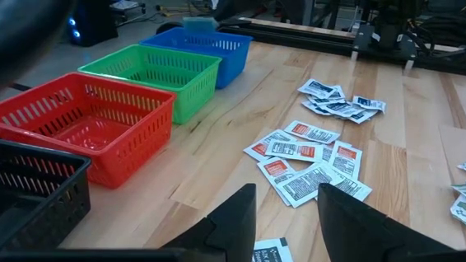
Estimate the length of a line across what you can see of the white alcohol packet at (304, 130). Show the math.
True size ≈ 6.2 cm
Opposite edges: (288, 125), (334, 140)
Size in pixels = √((334 - 288)² + (140 - 125)²) = 48 px
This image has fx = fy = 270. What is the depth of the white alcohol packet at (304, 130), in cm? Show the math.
Depth = focal length × true size / size in pixels = 270 × 6.2 / 48 = 34.9 cm
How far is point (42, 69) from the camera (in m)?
2.51
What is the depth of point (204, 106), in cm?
38.0
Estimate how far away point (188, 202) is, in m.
0.25
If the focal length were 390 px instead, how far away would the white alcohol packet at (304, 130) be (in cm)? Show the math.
Depth = focal length × true size / size in pixels = 390 × 6.2 / 48 = 50.4 cm
